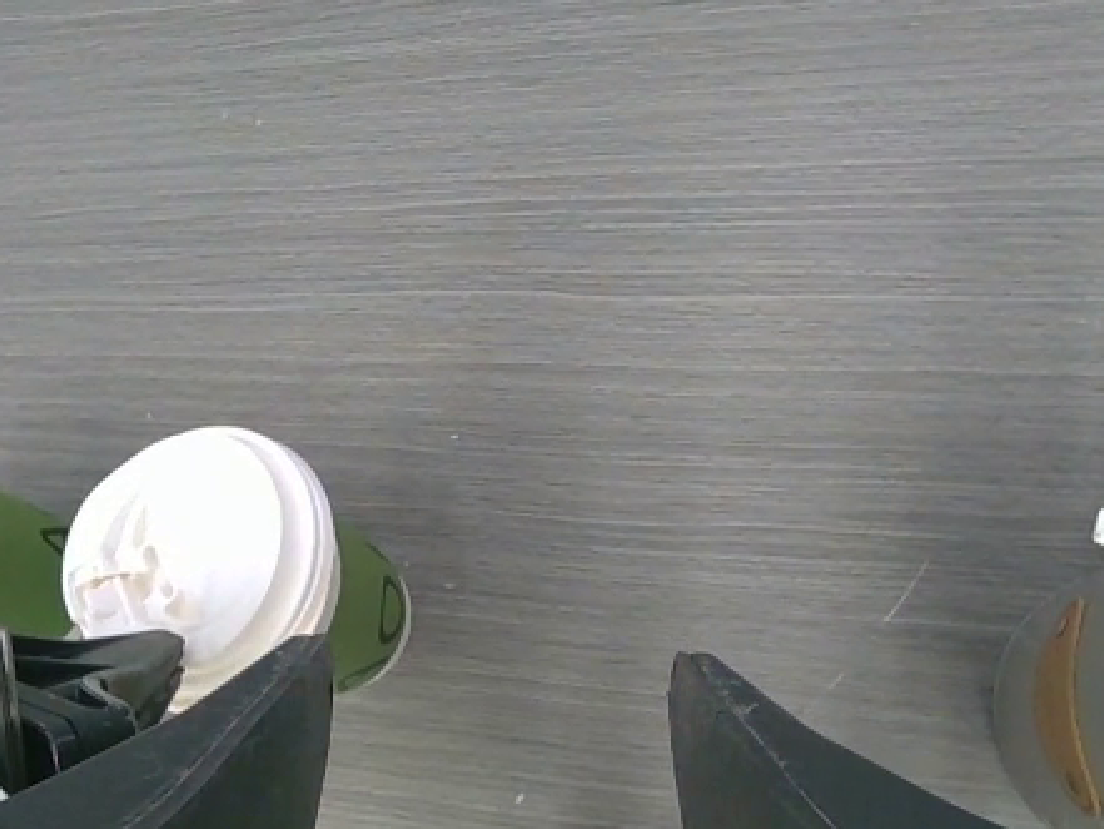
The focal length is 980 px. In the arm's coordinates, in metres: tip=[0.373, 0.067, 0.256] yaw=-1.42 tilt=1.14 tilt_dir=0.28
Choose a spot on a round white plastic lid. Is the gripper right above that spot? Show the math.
Round white plastic lid: at (173, 544)
Going straight down, the gripper lands at: (673, 750)
Offset right in the picture ≈ -0.141 m
Offset up in the picture ≈ 0.058 m
Picture right, in the arm's axes = (cos(yaw), sin(yaw)) = (cos(-1.42), sin(-1.42)) = (0.150, -0.989)
Picture up, in the arm's axes = (-sin(yaw), cos(yaw)) = (0.989, 0.150)
Move = offset right × picture right + offset up × picture up = -0.141 × (0.150, -0.989) + 0.058 × (0.989, 0.150) = (0.036, 0.148) m
Target = tip + move = (0.373, 0.067) + (0.036, 0.148) = (0.409, 0.215) m
Length of the move = √(0.036² + 0.148²) = 0.152 m
Lined up (within 0.02 m)? 0.152 ≥ 0.02, so no
